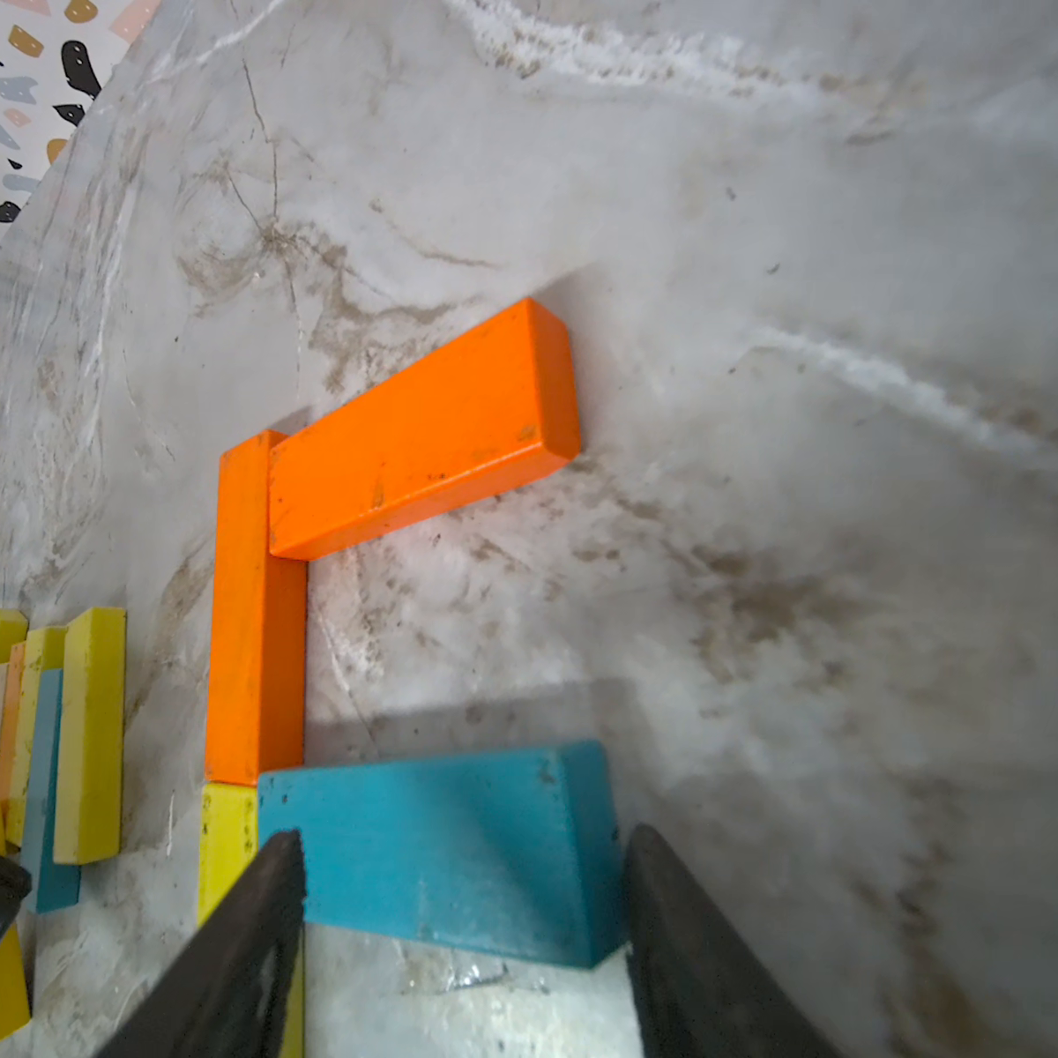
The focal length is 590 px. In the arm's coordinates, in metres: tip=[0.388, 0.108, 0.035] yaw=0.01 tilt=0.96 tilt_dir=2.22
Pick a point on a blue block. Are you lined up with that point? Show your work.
Blue block: at (437, 843)
Going straight down, the gripper lands at: (489, 856)
Offset right in the image ≈ -0.011 m
Offset up in the image ≈ 0.001 m
Image right, in the arm's axes = (cos(yaw), sin(yaw)) = (cos(0.01), sin(0.01)) = (1.000, 0.010)
Image up, in the arm's axes = (-sin(yaw), cos(yaw)) = (-0.010, 1.000)
Move = offset right · image right + offset up · image up = -0.011 · (1.000, 0.010) + 0.001 · (-0.010, 1.000) = (-0.011, 0.001) m
Goal = tip + move = (0.388, 0.108) + (-0.011, 0.001) = (0.377, 0.109) m
Distance to move = √((-0.011)² + 0.001²) = 0.011 m
Lined up (within 0.02 m)? 0.011 < 0.02, so yes
